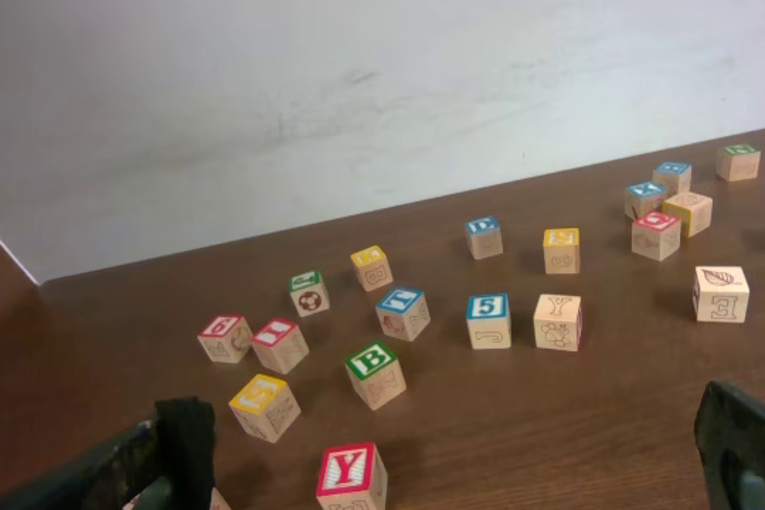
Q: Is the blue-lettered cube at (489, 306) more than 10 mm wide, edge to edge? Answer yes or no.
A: Yes
